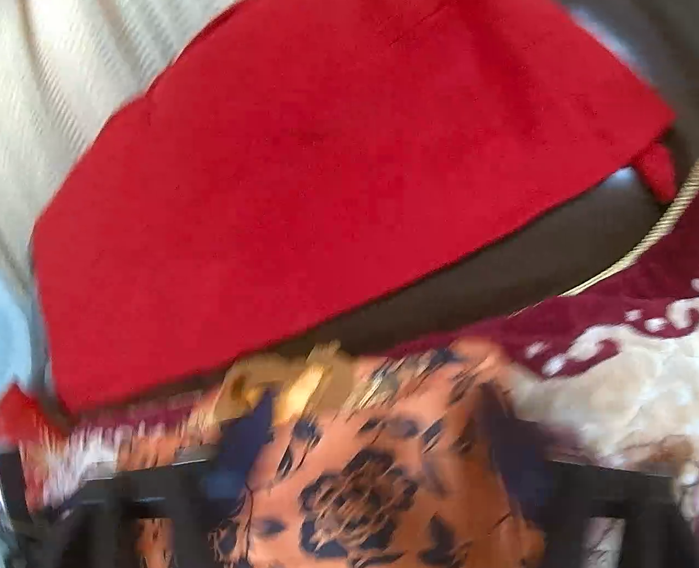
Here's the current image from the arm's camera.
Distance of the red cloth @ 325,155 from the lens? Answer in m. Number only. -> 0.345
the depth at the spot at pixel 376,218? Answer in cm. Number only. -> 32.5
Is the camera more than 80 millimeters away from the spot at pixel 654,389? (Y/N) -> Y
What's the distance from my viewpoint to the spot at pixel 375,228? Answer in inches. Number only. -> 12.8
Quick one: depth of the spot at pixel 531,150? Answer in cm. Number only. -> 27.8
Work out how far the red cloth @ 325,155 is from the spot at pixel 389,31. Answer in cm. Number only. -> 18.0
